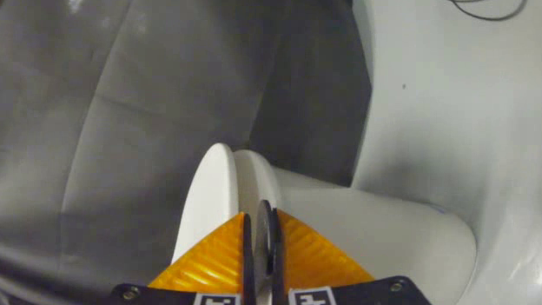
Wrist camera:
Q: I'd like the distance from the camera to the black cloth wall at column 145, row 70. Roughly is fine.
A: 58 centimetres
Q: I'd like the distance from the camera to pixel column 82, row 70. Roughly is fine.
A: 53 centimetres
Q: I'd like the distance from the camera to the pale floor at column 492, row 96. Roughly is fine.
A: 41 centimetres
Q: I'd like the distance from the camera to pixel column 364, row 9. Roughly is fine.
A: 88 centimetres
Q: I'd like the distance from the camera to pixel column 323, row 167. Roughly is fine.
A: 79 centimetres
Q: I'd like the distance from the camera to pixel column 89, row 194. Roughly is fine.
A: 59 centimetres
